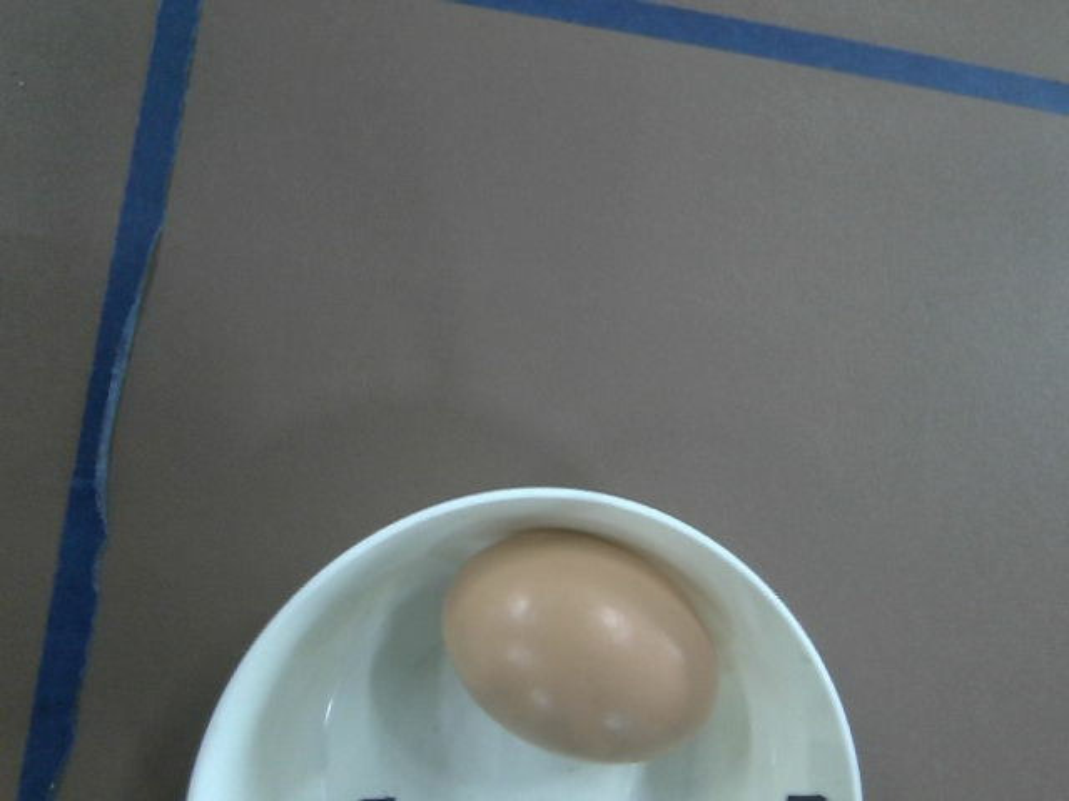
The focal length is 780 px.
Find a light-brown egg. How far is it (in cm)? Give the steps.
Position in the image: (585, 651)
Opposite edges: (454, 583), (709, 710)
Apparent size = √((709 - 454)² + (710 - 583)²) = 285 px
True size ≈ 5.8 cm
Depth = focal length × true size / apparent size = 780 × 5.8 / 285 = 15.9 cm
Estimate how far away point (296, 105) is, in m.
0.193
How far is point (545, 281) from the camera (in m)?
0.197
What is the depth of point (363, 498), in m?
0.185
